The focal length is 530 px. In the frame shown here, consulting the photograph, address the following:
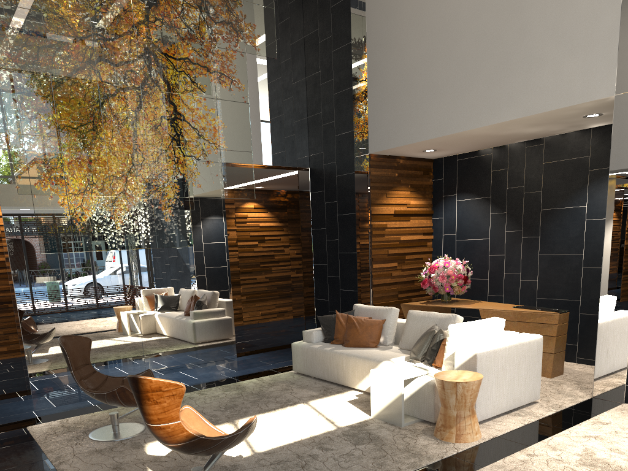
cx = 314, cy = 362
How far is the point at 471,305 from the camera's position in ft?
23.1

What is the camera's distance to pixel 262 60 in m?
7.55

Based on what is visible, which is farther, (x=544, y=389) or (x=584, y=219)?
(x=584, y=219)

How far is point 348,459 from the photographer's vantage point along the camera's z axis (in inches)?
159

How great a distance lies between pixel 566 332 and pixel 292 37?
5738 mm

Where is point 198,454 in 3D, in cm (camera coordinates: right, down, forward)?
(-74, 58, 338)

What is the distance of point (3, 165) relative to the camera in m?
5.88

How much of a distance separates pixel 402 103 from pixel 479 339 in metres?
3.55

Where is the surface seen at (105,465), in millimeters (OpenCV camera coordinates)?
(-1627, 802, 4131)

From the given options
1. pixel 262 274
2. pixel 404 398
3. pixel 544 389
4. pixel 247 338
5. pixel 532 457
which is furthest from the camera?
pixel 262 274

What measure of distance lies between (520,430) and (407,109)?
14.1 ft

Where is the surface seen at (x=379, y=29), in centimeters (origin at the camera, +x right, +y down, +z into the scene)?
(84, -423, 672)

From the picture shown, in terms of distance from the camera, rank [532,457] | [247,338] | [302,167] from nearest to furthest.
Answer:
[532,457] → [302,167] → [247,338]

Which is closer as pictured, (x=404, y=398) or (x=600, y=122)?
(x=404, y=398)

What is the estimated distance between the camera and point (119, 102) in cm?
564

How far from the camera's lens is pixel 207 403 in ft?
18.6

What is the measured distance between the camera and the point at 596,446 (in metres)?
4.07

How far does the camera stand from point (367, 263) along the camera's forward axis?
761cm

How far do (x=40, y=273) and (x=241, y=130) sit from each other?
297 cm

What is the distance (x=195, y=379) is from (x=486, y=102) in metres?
4.66

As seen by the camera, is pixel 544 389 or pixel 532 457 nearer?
pixel 532 457

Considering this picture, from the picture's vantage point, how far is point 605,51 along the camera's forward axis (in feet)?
15.5

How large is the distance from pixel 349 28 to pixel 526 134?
2844mm
